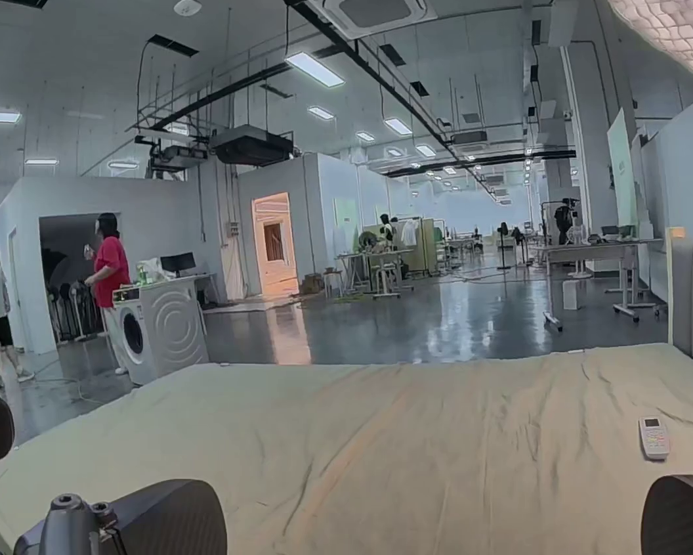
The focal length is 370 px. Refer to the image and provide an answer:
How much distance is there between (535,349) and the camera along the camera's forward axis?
2.491 meters

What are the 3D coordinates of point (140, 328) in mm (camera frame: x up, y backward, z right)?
(-373, -2758, -1681)

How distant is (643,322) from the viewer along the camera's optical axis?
8.200ft

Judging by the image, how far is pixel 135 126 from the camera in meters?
6.420

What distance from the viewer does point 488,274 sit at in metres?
6.365

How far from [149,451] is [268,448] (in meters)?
0.345

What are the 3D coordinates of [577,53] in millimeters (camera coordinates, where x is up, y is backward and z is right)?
(3874, -4664, 3561)

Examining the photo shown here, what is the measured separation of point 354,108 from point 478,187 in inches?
126.76

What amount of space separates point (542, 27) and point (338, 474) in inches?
294.42

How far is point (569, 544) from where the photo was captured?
0.341 metres

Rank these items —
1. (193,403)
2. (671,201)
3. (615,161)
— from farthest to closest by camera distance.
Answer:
(615,161)
(671,201)
(193,403)

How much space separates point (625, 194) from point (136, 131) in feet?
27.925

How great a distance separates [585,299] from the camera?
3741 millimetres

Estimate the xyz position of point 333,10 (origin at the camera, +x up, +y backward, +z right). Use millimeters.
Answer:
(2625, -3144, -280)

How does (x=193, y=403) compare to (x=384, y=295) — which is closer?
(x=193, y=403)

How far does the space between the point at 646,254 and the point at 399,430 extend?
13.951ft

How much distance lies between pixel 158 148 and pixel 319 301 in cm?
490.9

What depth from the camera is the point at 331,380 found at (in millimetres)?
1187

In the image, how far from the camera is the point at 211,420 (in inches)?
39.19

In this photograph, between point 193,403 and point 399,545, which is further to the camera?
point 193,403

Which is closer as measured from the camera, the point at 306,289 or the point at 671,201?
the point at 671,201

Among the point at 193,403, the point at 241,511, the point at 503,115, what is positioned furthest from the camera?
the point at 503,115

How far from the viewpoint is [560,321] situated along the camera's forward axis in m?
3.094
